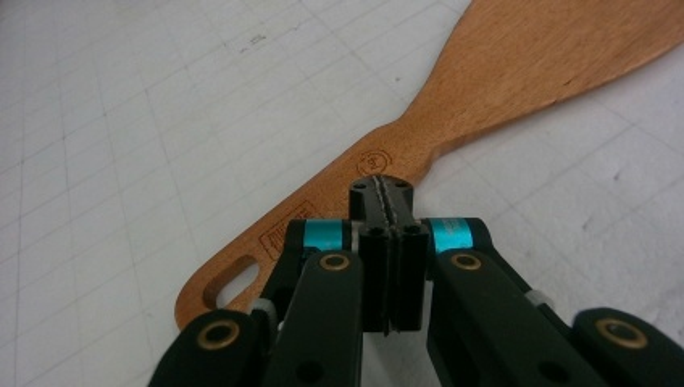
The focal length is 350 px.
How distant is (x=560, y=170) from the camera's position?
0.108m

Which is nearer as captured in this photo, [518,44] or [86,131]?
[518,44]

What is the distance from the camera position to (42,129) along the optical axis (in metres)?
0.188

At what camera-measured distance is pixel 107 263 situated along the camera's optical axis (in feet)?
0.434

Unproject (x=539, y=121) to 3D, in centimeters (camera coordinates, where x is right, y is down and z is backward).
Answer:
(6.3, -2.3, -11.2)

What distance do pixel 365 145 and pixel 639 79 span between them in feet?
0.296

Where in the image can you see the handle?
[323,212]

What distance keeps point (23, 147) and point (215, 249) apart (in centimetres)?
14.5

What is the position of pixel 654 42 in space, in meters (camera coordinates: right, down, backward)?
(0.093, -0.045, -0.104)

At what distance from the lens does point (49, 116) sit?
7.61 inches

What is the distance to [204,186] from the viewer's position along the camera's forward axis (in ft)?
0.458

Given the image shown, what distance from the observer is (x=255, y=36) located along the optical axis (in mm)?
183

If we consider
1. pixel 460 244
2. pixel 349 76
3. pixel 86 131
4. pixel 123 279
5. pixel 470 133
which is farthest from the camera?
pixel 86 131

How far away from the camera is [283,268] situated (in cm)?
7.5

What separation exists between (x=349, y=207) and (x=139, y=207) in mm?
98

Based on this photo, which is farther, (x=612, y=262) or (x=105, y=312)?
(x=105, y=312)

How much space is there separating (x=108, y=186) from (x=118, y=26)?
0.136 m

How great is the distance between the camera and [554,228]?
100mm
